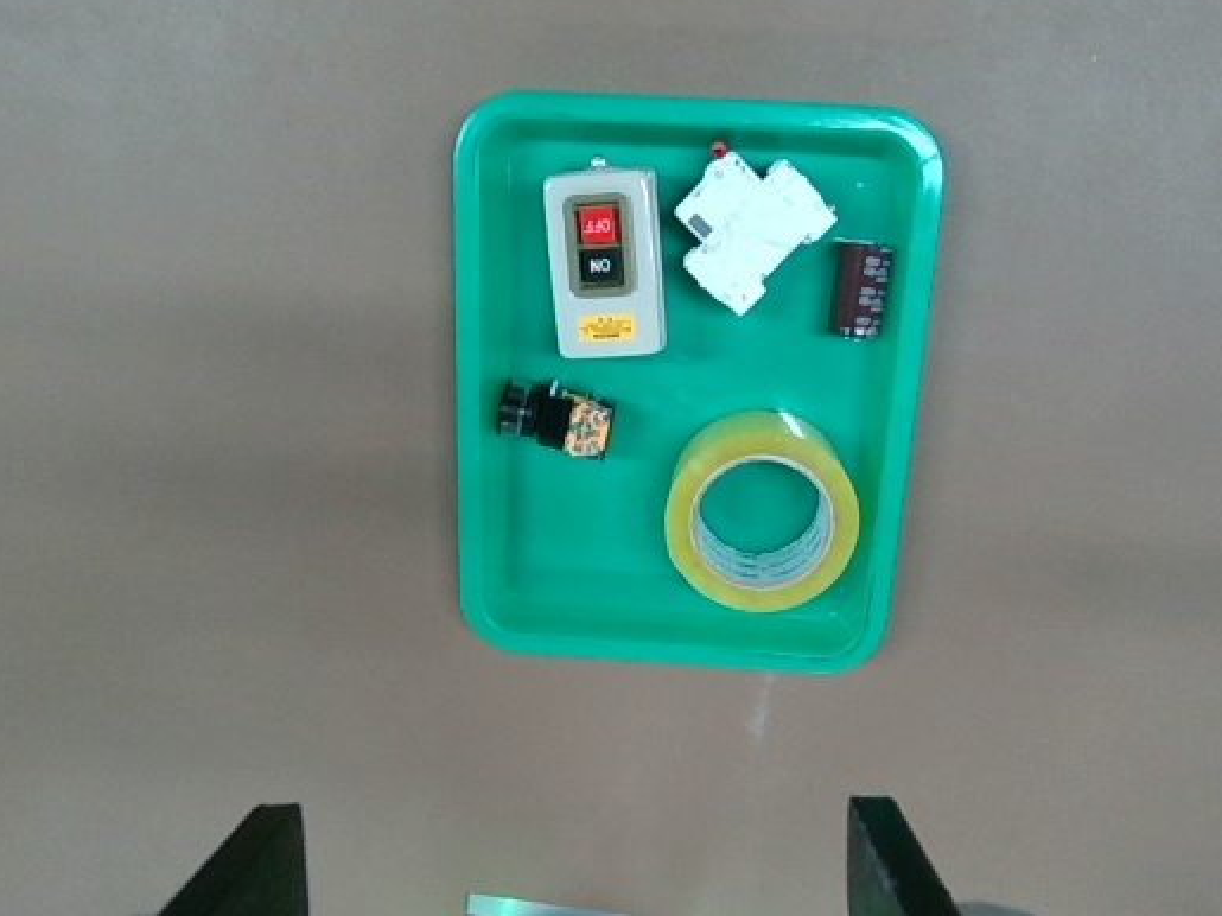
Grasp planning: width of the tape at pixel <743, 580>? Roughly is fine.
4 in
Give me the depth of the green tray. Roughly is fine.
24 in
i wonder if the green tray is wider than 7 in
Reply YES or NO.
YES
